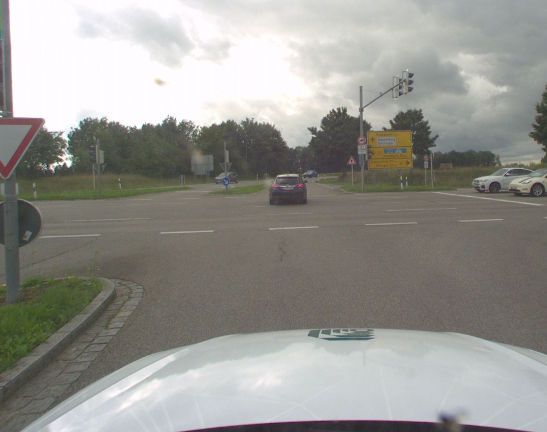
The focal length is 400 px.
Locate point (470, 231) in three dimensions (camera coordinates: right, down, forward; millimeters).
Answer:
(5028, 430, 9729)

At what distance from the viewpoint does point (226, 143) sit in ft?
223

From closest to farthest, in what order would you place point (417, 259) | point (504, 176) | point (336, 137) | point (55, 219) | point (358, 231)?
point (55, 219) → point (417, 259) → point (358, 231) → point (504, 176) → point (336, 137)

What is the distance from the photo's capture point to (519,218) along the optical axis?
38.5 ft

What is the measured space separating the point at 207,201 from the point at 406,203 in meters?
10.7

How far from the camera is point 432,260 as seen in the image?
6.78 meters

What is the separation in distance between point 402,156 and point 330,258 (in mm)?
23616

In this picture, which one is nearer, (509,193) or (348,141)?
(509,193)

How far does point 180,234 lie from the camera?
11.4 m

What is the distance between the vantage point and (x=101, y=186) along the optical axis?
5.72m

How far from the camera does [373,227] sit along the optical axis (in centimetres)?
1097

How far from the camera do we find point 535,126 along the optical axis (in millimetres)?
36533

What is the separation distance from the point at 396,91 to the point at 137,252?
17.3 metres

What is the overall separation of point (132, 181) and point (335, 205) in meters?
12.6

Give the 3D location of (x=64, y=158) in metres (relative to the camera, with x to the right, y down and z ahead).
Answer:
(-2.64, -0.75, 5.62)

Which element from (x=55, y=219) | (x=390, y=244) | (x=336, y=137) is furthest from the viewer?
(x=336, y=137)

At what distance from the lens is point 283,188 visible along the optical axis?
18719 millimetres

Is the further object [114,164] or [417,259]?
[417,259]

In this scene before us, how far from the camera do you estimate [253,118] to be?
79.9 meters

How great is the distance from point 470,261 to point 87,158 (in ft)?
20.1

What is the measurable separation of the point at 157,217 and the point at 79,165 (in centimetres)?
994

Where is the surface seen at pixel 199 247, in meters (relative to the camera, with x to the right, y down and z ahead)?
(-1.56, 0.65, 9.35)
